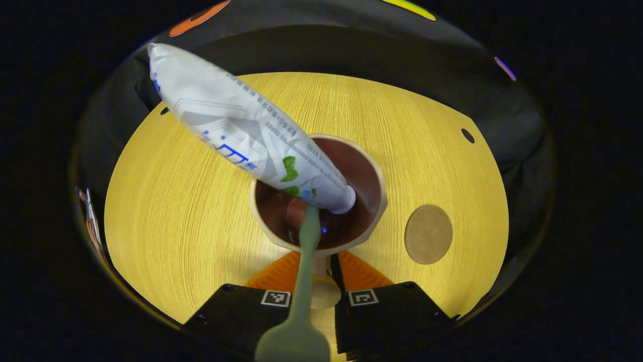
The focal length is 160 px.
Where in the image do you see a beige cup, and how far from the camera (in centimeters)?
(372, 174), 11.1 centimeters

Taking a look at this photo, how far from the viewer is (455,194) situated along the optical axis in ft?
0.67

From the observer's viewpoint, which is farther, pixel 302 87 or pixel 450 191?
pixel 302 87

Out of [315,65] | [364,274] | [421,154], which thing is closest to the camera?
[364,274]

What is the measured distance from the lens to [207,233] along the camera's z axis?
170 mm

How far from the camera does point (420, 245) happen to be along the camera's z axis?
0.17 metres

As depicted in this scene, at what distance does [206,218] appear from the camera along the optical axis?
17.8 centimetres

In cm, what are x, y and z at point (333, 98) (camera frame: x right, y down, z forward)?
(3.0, -19.7, 27.5)

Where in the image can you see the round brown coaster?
(428, 235)

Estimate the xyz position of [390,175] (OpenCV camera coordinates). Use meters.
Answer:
(0.102, -0.018, 0.213)

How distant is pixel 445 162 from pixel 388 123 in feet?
0.45

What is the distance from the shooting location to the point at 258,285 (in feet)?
0.25

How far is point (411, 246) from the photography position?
0.17 meters

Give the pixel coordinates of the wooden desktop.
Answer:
[171,201]

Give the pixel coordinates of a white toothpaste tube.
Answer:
[241,136]

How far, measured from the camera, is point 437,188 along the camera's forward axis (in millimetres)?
207

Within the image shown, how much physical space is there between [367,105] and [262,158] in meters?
0.29

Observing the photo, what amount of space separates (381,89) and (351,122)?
0.18 metres

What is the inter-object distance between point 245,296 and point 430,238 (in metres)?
0.23

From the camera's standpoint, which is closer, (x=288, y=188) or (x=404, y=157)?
(x=288, y=188)

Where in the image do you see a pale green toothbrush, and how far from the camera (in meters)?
[304, 266], 0.076 meters

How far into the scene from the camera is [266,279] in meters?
0.08
